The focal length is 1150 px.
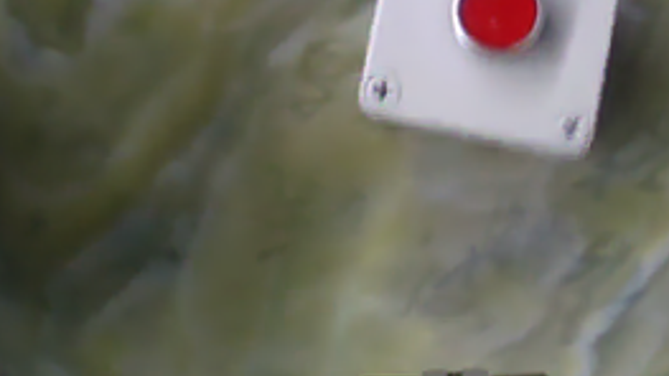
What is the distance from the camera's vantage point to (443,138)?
43.2 cm

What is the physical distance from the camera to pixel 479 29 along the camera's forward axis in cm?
33.6

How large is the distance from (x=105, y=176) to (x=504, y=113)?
16.5 cm

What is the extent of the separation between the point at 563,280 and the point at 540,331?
0.068 feet

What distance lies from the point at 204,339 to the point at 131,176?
2.60 inches

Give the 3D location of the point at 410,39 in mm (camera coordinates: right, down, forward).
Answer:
(23, -45, 350)

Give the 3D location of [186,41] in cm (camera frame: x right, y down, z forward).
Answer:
(-5.5, -5.5, 43.6)

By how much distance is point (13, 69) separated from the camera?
1.446 feet

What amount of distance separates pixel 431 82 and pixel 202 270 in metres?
0.134

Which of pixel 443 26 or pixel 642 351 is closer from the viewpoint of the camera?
pixel 443 26

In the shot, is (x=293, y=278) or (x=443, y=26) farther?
(x=293, y=278)

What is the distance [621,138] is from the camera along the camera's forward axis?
0.428 metres

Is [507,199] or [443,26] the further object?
[507,199]

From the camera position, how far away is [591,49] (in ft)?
1.135

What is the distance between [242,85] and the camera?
436mm

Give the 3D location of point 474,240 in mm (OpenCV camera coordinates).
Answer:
(53, 20, 434)

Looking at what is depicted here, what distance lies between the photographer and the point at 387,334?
43.8cm

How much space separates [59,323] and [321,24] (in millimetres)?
145

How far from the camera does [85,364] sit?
0.444 meters

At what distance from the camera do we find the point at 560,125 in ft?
1.143

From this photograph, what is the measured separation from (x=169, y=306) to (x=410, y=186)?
9.9 centimetres
